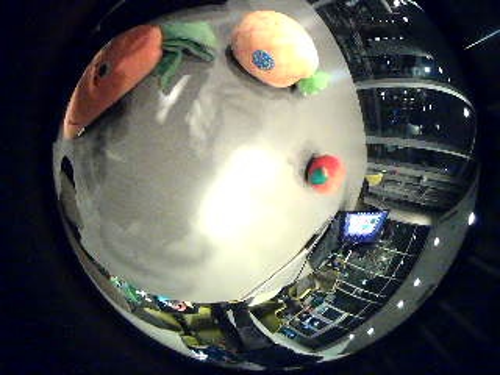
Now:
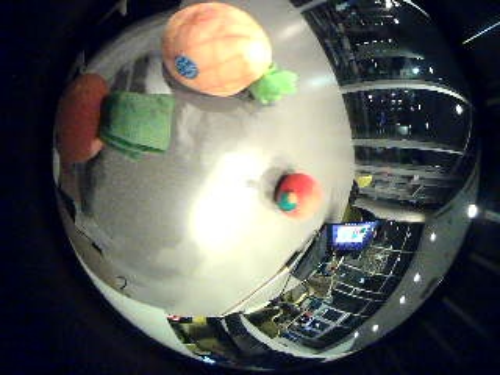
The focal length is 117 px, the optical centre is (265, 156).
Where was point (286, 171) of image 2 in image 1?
[315, 153]
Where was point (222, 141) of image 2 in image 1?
[273, 123]
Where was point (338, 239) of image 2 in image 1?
[349, 229]
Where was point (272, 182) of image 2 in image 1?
[304, 161]
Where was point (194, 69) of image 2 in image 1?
[271, 64]
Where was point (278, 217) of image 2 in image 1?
[307, 193]
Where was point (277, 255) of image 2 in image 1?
[301, 231]
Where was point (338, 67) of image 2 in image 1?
[351, 63]
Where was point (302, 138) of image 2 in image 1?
[326, 127]
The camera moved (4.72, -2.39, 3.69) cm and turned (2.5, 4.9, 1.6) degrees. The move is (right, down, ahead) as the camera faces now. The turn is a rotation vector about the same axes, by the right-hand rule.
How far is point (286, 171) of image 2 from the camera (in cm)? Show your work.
Match in image 1: (315, 153)
Lens distortion: small
With the camera's turn undone = (315, 153) rotated by (-2.5, -4.9, -1.6) degrees = (304, 157)
Shift in x = 304 - 286 = 18 px
Pixels from centre = 304 - 265 = 39 px
Depth = (focal length * move right - pixels from centre * move ahead) / shift = (117 * 4.72 - 39 * 3.69) / 18 = (552.24 - 143.91) / 18 = 408.33 / 18 = 22.7 cm
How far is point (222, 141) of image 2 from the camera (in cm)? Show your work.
Match in image 1: (273, 123)
Lens distortion: small
With the camera's turn undone = (273, 123) rotated by (-2.5, -4.9, -1.6) degrees = (262, 128)
Shift in x = 262 - 222 = 40 px
Pixels from centre = 262 - 265 = -3 px
Depth = (focal length * move right - pixels from centre * move ahead) / shift = (117 * 4.72 - (-3) * 3.69) / 40 = (552.24 - (-11.07)) / 40 = 563.31 / 40 = 14.1 cm
